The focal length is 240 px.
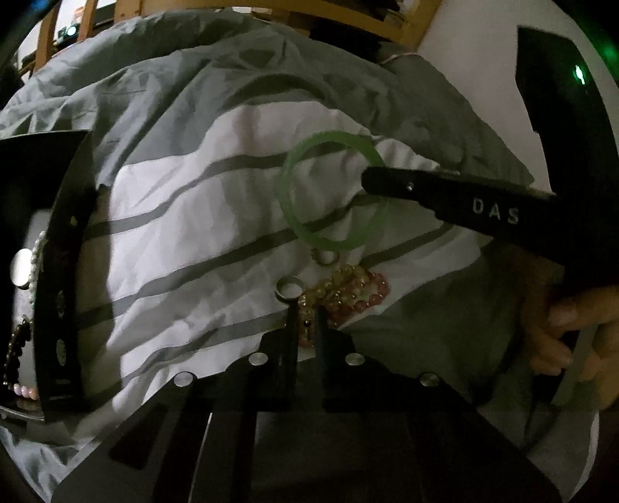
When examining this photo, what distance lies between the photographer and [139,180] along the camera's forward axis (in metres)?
0.132

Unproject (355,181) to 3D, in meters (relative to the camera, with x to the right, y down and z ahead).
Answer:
(0.036, -0.057, 0.170)

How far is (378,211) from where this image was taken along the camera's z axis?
17.0 centimetres

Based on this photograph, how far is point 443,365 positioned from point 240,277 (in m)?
0.133

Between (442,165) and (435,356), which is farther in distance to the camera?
(442,165)

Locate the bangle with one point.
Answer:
(285,194)

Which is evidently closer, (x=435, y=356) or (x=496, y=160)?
(x=435, y=356)

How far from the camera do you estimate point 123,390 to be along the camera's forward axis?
8.3 centimetres

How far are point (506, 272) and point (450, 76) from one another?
941mm

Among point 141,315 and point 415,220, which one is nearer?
point 141,315

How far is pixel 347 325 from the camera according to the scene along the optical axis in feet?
0.450

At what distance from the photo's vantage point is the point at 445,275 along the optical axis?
0.148 m

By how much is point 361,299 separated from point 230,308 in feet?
0.277

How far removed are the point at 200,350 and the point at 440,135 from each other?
0.411 m

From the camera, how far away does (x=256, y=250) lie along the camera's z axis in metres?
0.146

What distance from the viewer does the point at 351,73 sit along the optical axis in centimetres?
29.2

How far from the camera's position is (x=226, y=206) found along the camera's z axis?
0.418ft

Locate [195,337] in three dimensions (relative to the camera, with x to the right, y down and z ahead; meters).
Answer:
(-0.061, 0.044, 0.115)
